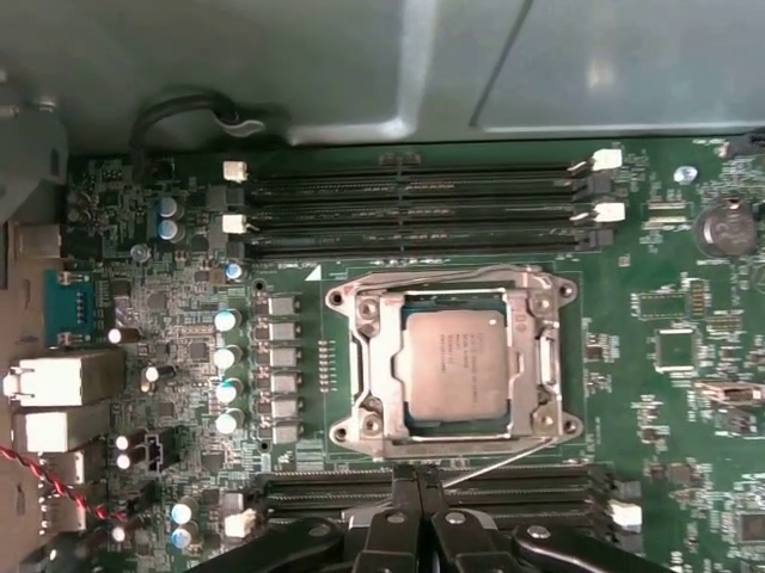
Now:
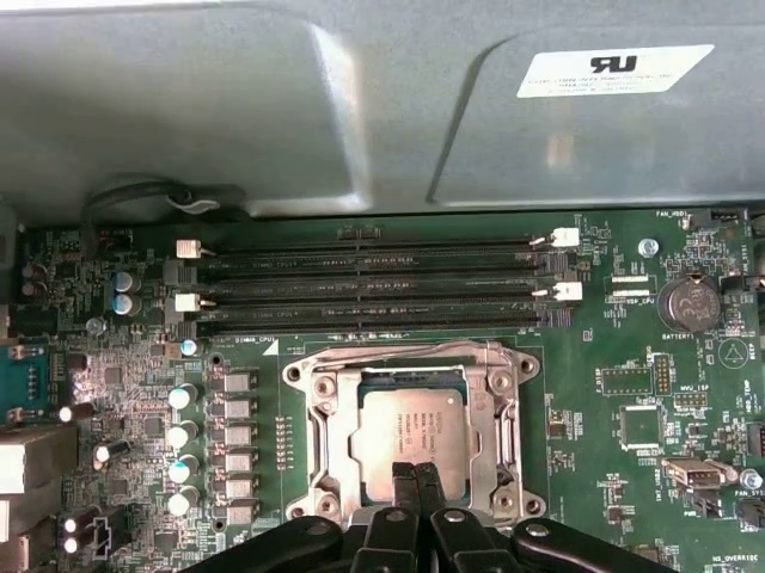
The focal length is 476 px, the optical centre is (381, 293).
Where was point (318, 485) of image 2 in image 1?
[362, 405]
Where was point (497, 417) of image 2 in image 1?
[537, 338]
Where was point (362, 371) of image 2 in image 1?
[405, 294]
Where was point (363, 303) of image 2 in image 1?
[405, 228]
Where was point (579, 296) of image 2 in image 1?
[621, 216]
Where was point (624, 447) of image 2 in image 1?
[658, 369]
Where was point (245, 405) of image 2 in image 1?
[290, 327]
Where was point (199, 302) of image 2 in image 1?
[245, 224]
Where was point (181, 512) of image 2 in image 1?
[228, 432]
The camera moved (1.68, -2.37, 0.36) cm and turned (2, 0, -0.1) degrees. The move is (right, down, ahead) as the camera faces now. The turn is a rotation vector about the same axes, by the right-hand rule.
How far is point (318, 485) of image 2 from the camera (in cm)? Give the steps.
In image 1: (362, 405)
Lens distortion: small
Corrected for the turn = (362, 405) rotated by (-2, 0, 0.1) degrees = (362, 423)
Disparity in y = 423 − 485 = -62 px
Pixels from centre = 423 − 293 = 130 px
Depth = (focal length × move down − pixels from centre × move ahead) ÷ disparity = (476 × (-2.37) − 130 × 0.36) ÷ (-62) = (-1128.12 − 46.8) ÷ (-62) = -1174.92 ÷ (-62) = 19.0 cm
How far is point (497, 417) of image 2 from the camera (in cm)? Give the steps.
In image 1: (537, 338)
Lens distortion: small
Corrected for the turn = (537, 338) rotated by (-2, 0, 0.1) degrees = (538, 355)
Disparity in y = 355 − 417 = -62 px
Pixels from centre = 355 − 293 = 62 px
Depth = (focal length × move down − pixels from centre × move ahead) ÷ disparity = (476 × (-2.37) − 62 × 0.36) ÷ (-62) = (-1128.12 − 22.32) ÷ (-62) = -1150.44 ÷ (-62) = 18.6 cm
